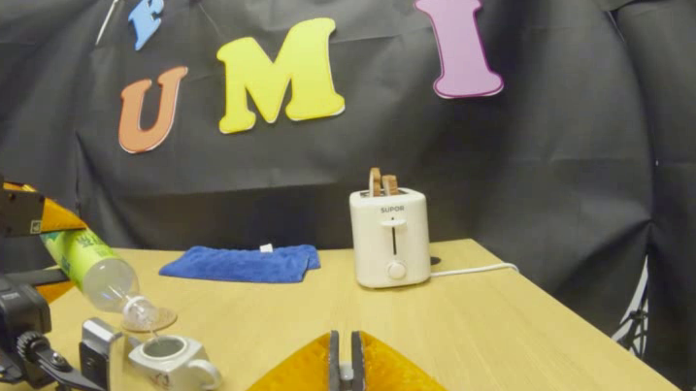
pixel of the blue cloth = <242, 263>
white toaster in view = True
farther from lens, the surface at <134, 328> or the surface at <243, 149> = The surface at <243, 149>
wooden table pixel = <549, 365>
